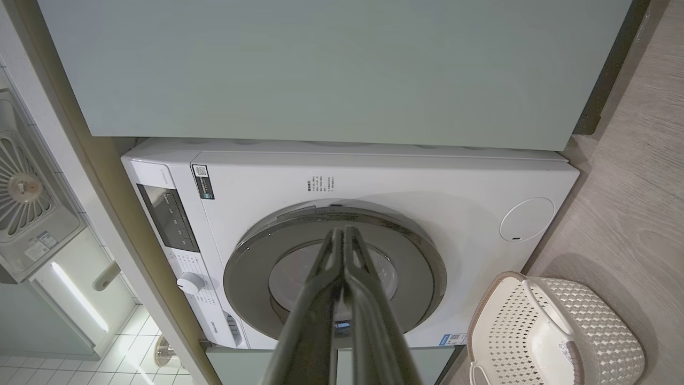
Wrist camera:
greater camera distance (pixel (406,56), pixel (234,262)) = pixel (234,262)
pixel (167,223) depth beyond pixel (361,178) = 6.9 cm
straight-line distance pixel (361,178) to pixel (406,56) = 19.2 cm
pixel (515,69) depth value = 36.5 cm
